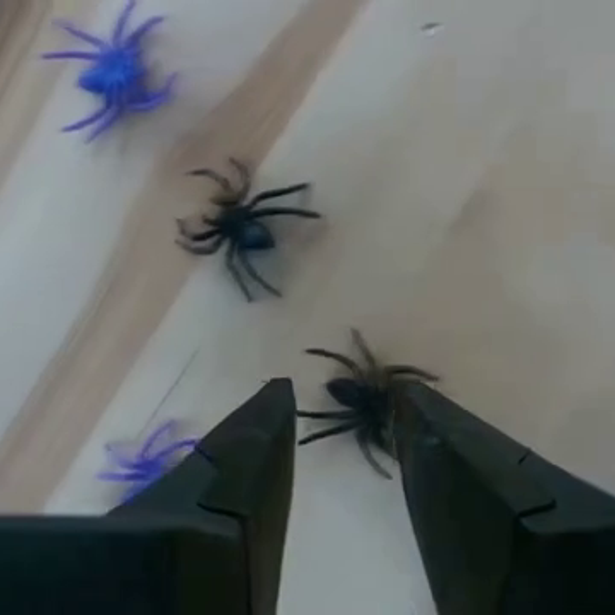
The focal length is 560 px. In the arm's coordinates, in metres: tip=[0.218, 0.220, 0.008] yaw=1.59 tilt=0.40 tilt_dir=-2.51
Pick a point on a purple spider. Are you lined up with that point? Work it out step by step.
Purple spider: at (108, 72)
Where the gripper would land: (364, 394)
Offset right in the image ~ -0.062 m
Offset up in the image ~ 0.077 m
Image right, in the arm's axes = (cos(yaw), sin(yaw)) = (cos(1.59), sin(1.59)) = (-0.019, 1.000)
Image up, in the arm's axes = (-sin(yaw), cos(yaw)) = (-1.000, -0.019)
Move = offset right * image right + offset up * image up = -0.062 * (-0.019, 1.000) + 0.077 * (-1.000, -0.019) = (-0.076, -0.063) m
New position = tip + move = (0.218, 0.220) + (-0.076, -0.063) = (0.142, 0.157) m
Length of the move = sqrt((-0.076)**2 + (-0.063)**2) = 0.099 m
Lined up (within 0.02 m)? 0.099 >= 0.02, so no
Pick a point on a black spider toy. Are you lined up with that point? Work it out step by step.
Black spider toy: at (359, 398)
Where the gripper would land: (364, 394)
Offset right in the image ~ -0.001 m
Offset up in the image ~ -0.001 m
Image right, in the arm's axes = (cos(yaw), sin(yaw)) = (cos(1.59), sin(1.59)) = (-0.019, 1.000)
Image up, in the arm's axes = (-sin(yaw), cos(yaw)) = (-1.000, -0.019)
Move = offset right * image right + offset up * image up = -0.001 * (-0.019, 1.000) + (-0.001) * (-1.000, -0.019) = (0.001, -0.001) m
New position = tip + move = (0.218, 0.220) + (0.001, -0.001) = (0.219, 0.219) m
Length of the move = sqrt(0.001**2 + (-0.001)**2) = 0.001 m
Lined up (within 0.02 m)? 0.001 < 0.02, so yes
